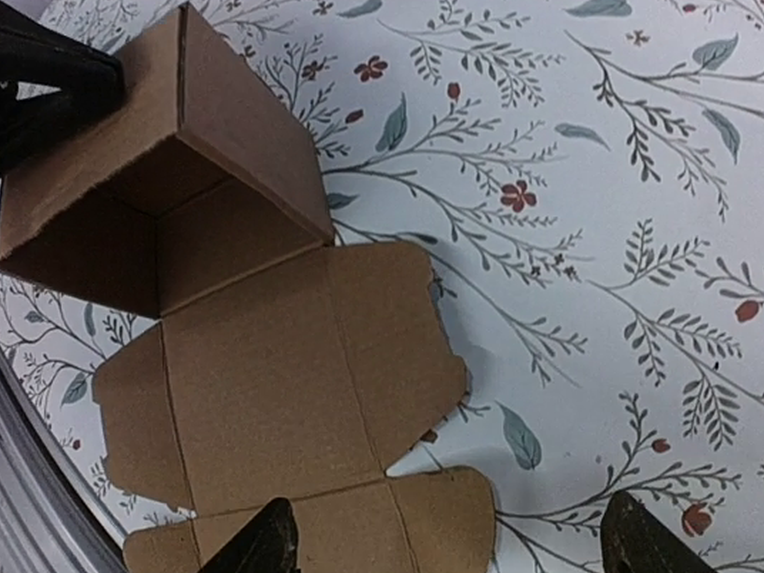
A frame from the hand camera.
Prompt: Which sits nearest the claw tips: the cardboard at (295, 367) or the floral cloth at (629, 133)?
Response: cardboard

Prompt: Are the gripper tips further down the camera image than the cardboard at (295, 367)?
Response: yes

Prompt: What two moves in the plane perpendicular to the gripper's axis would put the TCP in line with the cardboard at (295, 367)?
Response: left 0.062 m and down 0.030 m

